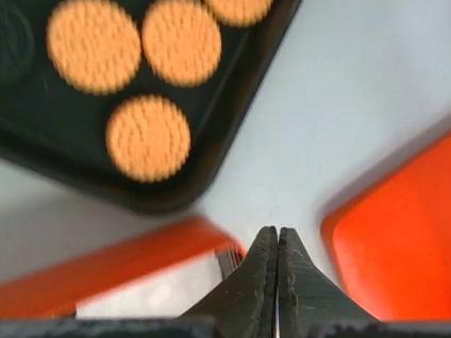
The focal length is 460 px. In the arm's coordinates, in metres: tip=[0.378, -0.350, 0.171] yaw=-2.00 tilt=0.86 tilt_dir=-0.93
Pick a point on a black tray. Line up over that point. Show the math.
Black tray: at (31, 121)
Going straight down, the gripper lands at: (161, 179)
Error right in the picture ≈ -0.066 m
Error up in the picture ≈ 0.036 m
Picture right, in the arm's axes = (cos(yaw), sin(yaw)) = (cos(-2.00), sin(-2.00)) = (-0.416, -0.909)
Picture up, in the arm's axes = (-sin(yaw), cos(yaw)) = (0.909, -0.416)
Move = error right * picture right + error up * picture up = -0.066 * (-0.416, -0.909) + 0.036 * (0.909, -0.416) = (0.060, 0.045) m
Target = tip + move = (0.378, -0.350) + (0.060, 0.045) = (0.438, -0.305) m
Length of the move = sqrt(0.060^2 + 0.045^2) = 0.075 m
Lined up before moving (within 0.02 m)? 0.075 >= 0.02, so no
